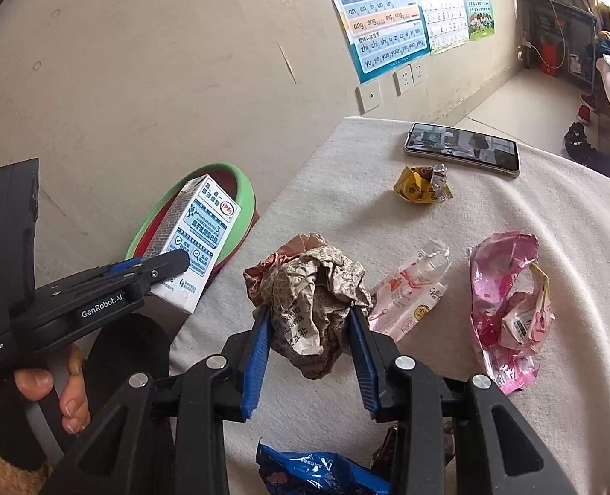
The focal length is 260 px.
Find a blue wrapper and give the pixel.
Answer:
(321, 478)

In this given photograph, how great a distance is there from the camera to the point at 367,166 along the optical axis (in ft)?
1.085

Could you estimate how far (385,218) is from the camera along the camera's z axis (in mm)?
274

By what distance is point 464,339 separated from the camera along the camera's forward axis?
177mm

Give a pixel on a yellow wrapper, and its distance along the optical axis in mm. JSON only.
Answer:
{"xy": [421, 184], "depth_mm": 250}

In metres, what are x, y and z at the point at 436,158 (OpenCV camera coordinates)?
(0.168, -0.115, 0.294)

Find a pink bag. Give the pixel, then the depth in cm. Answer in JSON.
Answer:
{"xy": [505, 303], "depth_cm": 14.7}

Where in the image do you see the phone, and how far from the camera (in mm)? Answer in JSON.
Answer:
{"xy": [462, 148], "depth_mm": 282}

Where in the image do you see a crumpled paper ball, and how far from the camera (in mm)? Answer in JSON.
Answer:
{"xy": [313, 303], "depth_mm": 105}

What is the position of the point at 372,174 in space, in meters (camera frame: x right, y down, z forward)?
(0.085, -0.094, 0.319)

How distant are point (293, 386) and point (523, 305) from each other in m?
0.197

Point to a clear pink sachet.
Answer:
(411, 290)

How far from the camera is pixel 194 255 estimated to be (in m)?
0.202

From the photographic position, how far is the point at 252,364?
7.7 centimetres

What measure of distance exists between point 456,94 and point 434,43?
31.1 centimetres

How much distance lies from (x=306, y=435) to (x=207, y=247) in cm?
18.0

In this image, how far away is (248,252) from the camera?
31.6cm

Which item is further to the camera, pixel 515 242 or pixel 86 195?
pixel 86 195

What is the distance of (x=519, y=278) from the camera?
0.595 ft

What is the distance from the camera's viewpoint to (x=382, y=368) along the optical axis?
74 mm

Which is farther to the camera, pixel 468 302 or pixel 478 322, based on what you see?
pixel 468 302

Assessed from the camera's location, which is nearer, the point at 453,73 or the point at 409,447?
the point at 409,447

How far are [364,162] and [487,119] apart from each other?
3.780 feet
